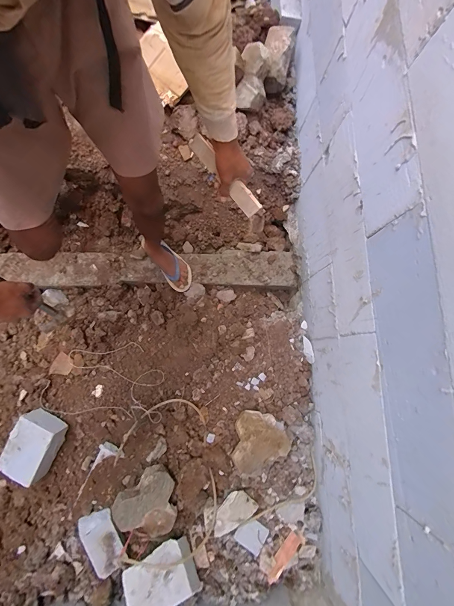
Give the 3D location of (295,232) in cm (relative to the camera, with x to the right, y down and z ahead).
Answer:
(28.9, -30.0, 125.3)

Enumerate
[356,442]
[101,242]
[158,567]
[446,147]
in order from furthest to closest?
[101,242] > [158,567] > [356,442] > [446,147]

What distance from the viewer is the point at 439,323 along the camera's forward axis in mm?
507

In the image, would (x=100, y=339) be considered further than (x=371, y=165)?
Yes

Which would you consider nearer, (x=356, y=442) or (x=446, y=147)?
(x=446, y=147)

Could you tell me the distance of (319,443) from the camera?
3.445 feet

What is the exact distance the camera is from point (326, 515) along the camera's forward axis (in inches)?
39.68

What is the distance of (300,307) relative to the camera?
1.222 meters

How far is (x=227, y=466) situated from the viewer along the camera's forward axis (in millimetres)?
1055

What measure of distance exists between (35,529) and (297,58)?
1.992 m

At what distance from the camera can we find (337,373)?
2.983ft

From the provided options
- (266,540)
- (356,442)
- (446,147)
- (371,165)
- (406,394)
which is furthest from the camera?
(266,540)

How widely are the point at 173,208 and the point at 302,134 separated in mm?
583

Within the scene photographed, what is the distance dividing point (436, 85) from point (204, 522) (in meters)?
1.335

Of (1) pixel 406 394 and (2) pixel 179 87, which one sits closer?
(1) pixel 406 394

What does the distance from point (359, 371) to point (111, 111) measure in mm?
802

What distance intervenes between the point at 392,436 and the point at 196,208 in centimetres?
100.9

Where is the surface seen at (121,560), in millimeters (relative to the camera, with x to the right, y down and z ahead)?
(-340, 827, 948)

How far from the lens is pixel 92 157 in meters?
1.111

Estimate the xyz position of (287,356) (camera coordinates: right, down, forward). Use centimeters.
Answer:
(22.7, 20.0, 110.8)

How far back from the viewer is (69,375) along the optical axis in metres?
1.140

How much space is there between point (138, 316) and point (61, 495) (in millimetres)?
675

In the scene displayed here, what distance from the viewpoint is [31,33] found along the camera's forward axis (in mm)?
427
